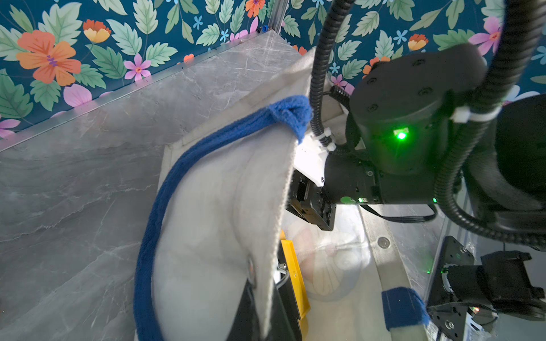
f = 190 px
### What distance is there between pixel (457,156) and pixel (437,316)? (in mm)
413 mm

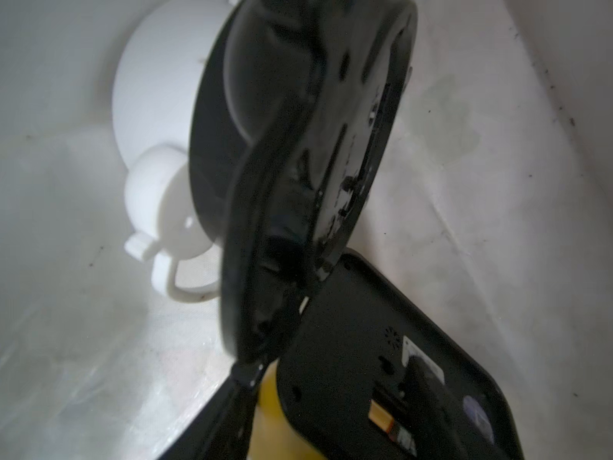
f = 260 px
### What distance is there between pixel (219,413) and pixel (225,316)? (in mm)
29 mm

